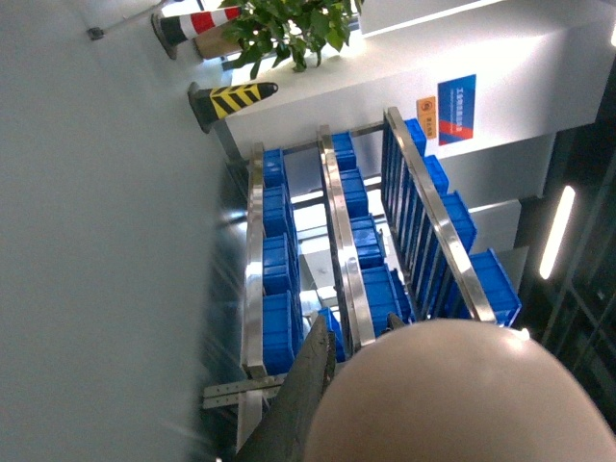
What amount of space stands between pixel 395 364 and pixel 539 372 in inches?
1.04

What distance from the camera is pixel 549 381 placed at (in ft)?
0.228

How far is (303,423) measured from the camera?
7.8 cm

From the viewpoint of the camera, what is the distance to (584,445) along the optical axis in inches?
2.55

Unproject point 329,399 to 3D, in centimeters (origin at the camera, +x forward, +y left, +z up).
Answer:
(8.2, -0.3, -3.4)

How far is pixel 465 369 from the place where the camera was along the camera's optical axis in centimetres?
7.4

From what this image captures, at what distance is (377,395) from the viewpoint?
0.075 m

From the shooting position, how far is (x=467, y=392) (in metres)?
0.070

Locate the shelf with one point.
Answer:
(338, 241)

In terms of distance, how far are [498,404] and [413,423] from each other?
0.049 ft

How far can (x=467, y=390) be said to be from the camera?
7.0 cm

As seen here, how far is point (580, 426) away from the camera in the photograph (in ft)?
0.215

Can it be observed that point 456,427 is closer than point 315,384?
Yes

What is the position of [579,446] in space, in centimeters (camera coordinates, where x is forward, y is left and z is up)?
(6.4, -4.4, -3.4)
